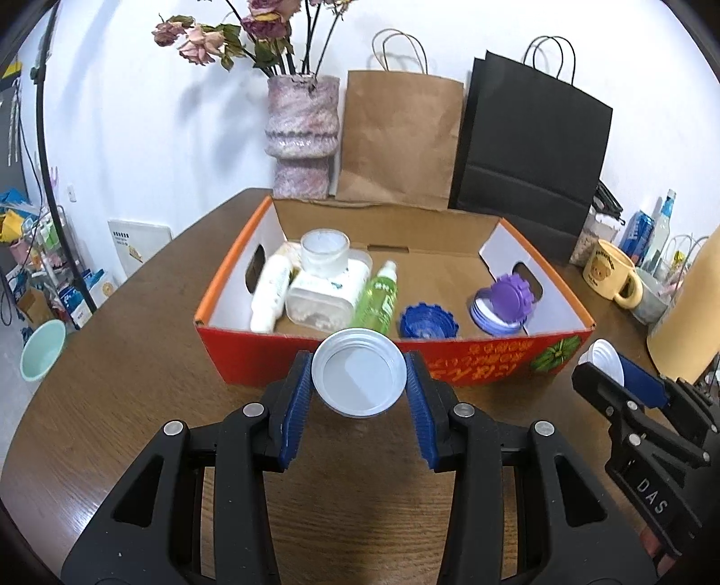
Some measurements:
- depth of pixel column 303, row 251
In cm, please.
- Roughly 23.6 centimeters.
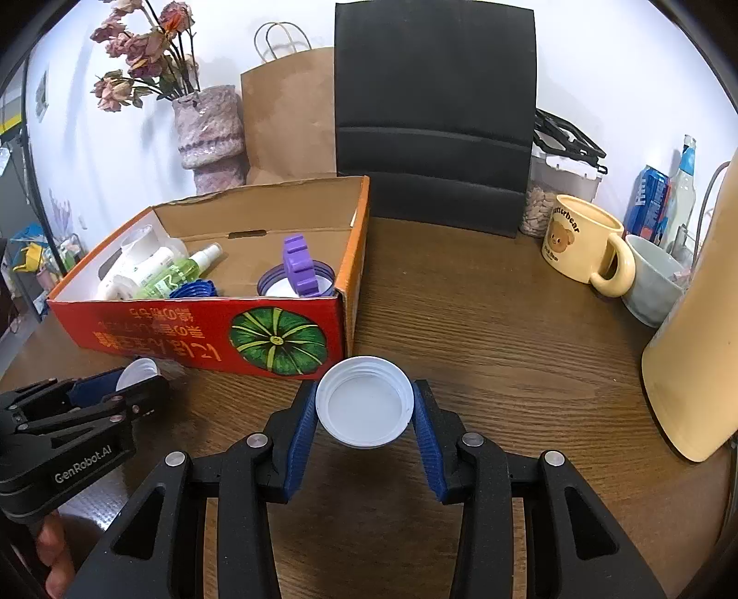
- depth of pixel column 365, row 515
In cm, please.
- Roughly 11.3 centimeters.
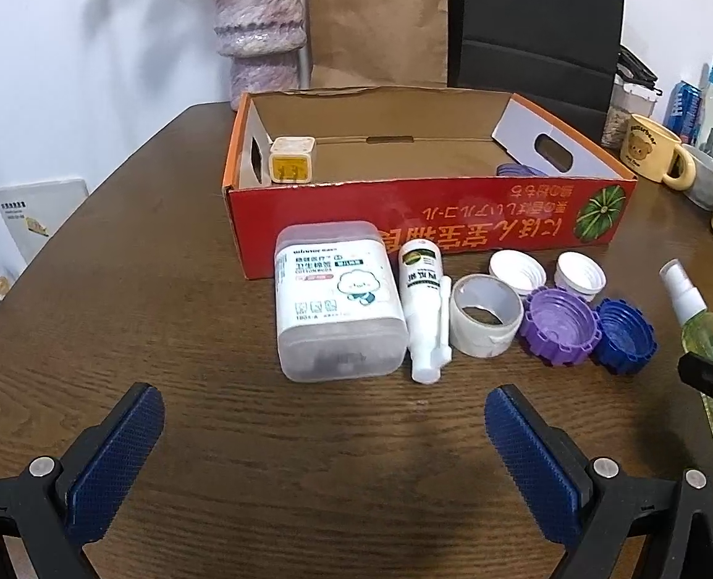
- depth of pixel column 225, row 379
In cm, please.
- Roughly 19.3 centimeters.
